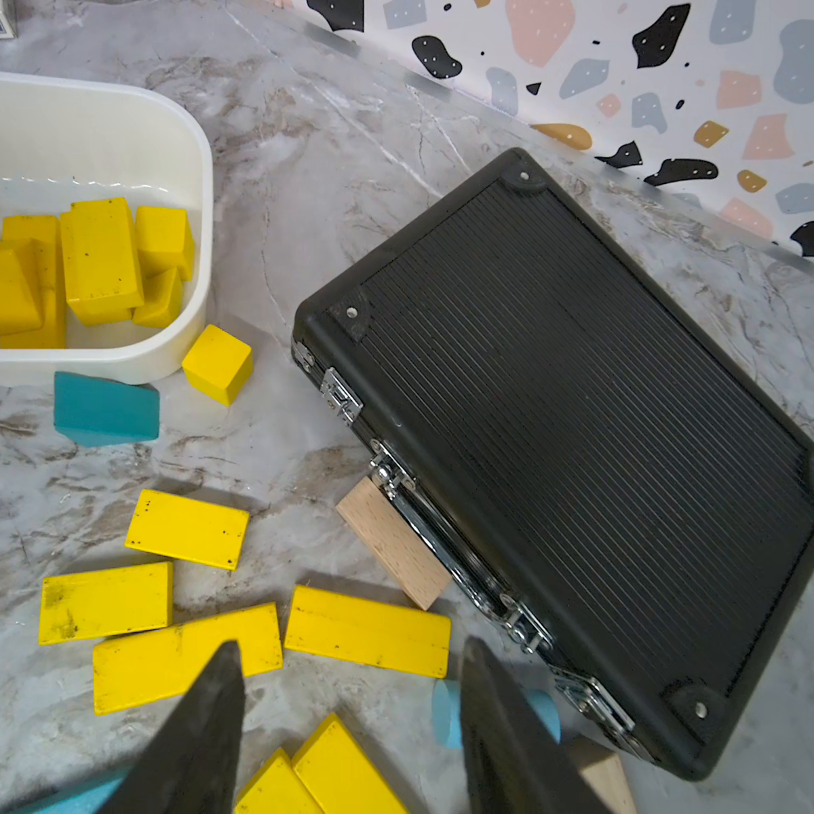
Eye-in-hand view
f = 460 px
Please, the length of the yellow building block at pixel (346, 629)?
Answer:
3.5 in, roughly.
